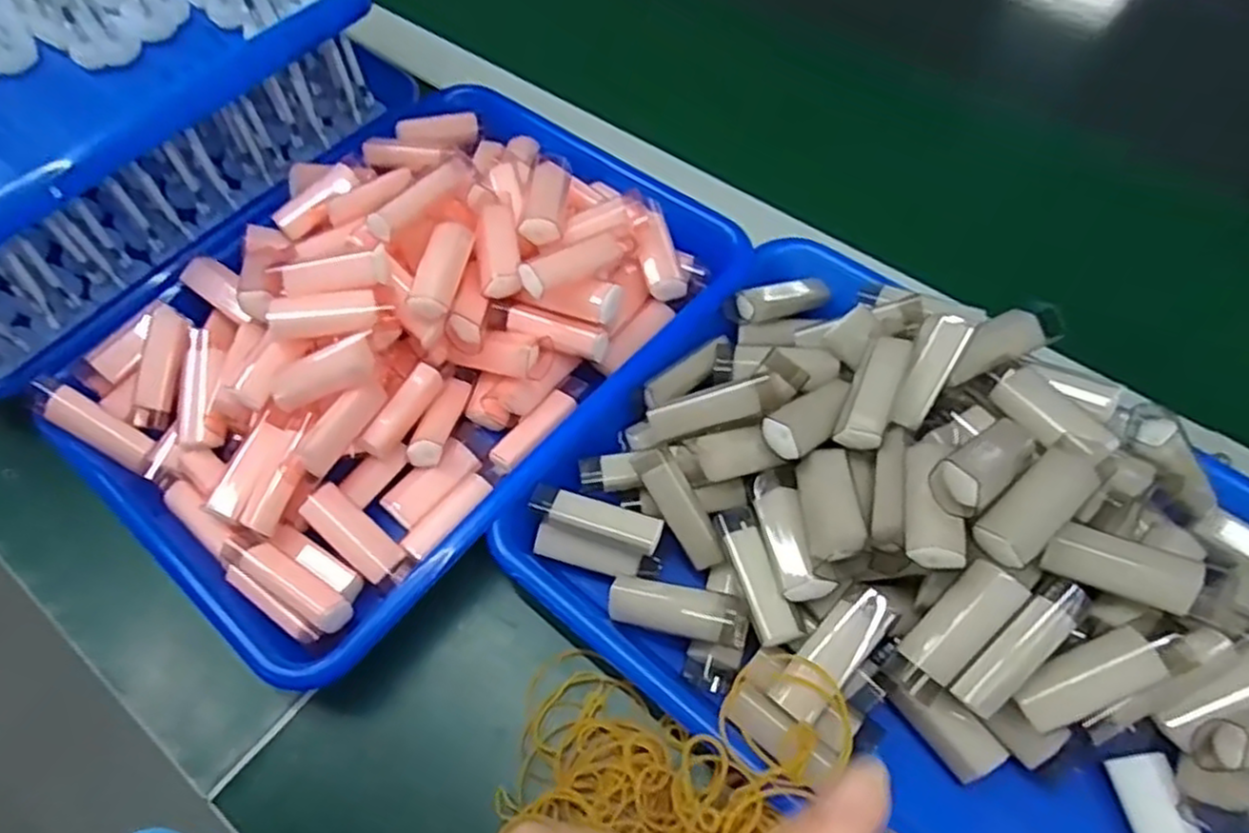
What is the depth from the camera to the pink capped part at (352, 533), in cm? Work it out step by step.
Edges: (308, 495), (395, 574)
Real size across the view ≈ 5.5 cm
Apparent size = sqrt((395 - 308)^2 + (574 - 495)^2) = 118 px
Focal length ≈ 730 px
Depth = focal length * real size / apparent size = 730 * 5.5 / 118 = 34.0 cm
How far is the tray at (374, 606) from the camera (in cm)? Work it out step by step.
Edges: (182, 594), (653, 178)
Real size across the view ≈ 33.6 cm
Apparent size = sqrt((653 - 182)^2 + (594 - 178)^2) = 628 px
Depth = focal length * real size / apparent size = 730 * 33.6 / 628 = 39.1 cm
